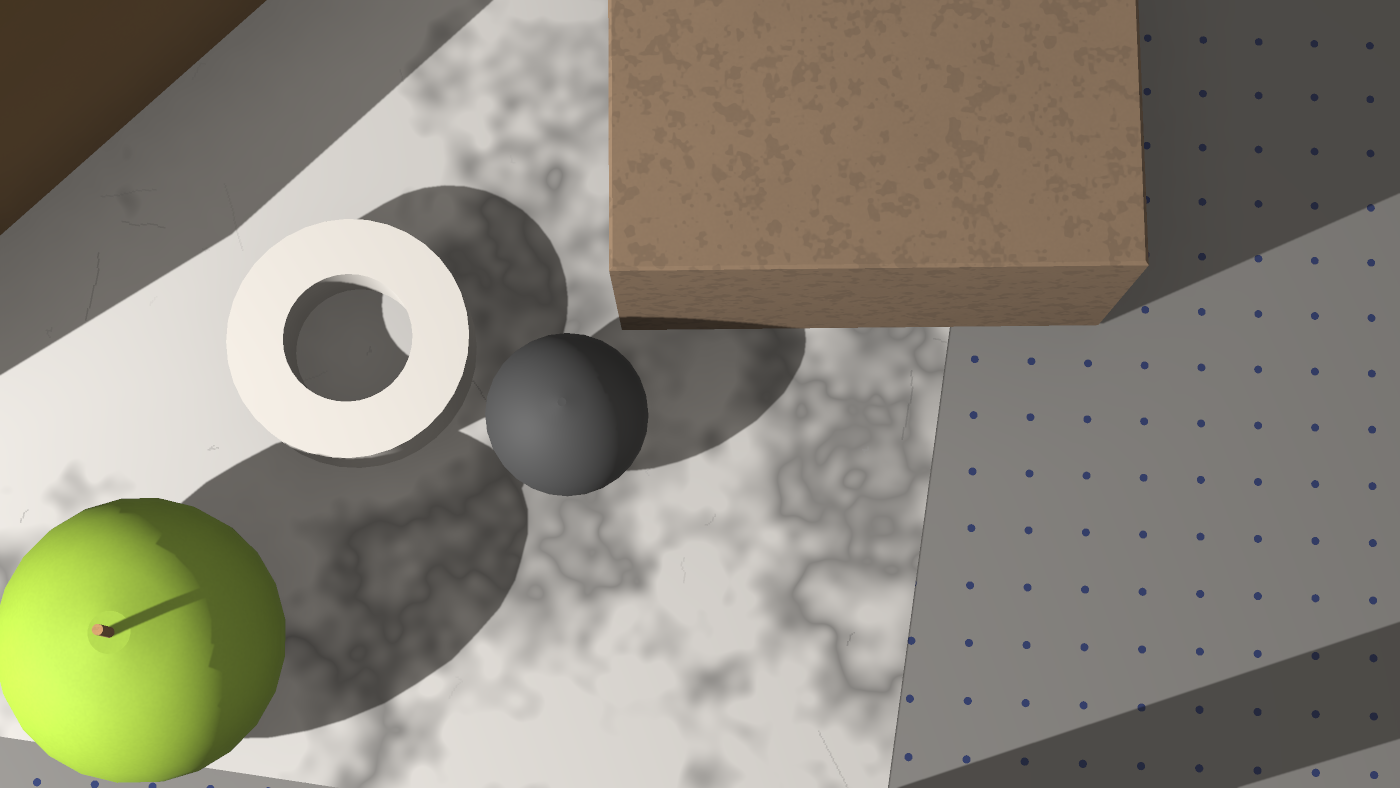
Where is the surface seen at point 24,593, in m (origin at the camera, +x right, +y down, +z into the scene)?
(-0.154, 0.045, 0.546)

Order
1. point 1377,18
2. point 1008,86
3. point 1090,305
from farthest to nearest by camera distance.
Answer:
point 1377,18
point 1090,305
point 1008,86

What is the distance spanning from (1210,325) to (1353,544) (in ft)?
0.21

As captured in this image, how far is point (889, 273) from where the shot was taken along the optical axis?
0.54 metres

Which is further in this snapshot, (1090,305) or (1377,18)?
(1377,18)

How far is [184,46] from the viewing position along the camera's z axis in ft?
2.00

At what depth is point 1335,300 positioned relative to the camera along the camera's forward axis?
61.0 centimetres

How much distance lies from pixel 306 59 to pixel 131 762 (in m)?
0.19

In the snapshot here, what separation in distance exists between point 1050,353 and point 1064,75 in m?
0.09

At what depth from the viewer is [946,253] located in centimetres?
53.7

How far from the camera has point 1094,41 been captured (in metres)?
0.54

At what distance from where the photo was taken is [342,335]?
0.61 m

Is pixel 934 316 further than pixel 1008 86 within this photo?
Yes

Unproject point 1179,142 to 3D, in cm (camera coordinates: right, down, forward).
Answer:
(12.3, -6.5, 61.7)

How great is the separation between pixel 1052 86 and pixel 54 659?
259mm

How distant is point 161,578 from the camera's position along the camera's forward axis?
1.777ft

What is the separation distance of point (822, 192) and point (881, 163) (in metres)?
0.01

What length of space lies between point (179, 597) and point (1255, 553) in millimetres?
263

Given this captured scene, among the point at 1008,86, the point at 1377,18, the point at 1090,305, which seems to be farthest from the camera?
the point at 1377,18

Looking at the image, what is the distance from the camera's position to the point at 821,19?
545mm

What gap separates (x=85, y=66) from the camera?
574mm

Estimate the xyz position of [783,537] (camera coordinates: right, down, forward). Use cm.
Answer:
(2.1, 3.6, 60.1)
